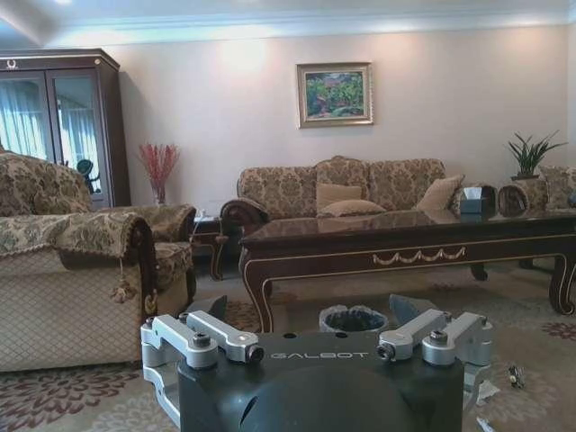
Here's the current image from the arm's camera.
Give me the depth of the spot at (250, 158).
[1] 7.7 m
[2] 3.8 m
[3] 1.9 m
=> 2
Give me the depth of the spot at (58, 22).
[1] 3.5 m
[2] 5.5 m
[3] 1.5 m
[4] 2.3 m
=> 1
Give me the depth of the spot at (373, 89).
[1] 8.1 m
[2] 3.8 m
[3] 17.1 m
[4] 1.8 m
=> 2
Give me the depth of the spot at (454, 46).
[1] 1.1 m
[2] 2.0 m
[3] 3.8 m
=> 3
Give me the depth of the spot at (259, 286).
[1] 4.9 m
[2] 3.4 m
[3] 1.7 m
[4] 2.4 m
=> 3
